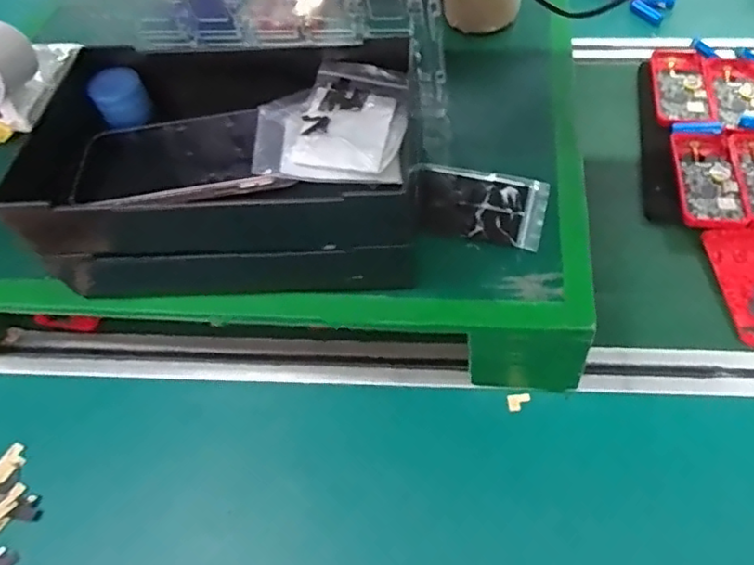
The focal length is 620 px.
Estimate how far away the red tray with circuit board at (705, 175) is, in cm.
64.7
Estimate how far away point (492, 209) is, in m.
0.50
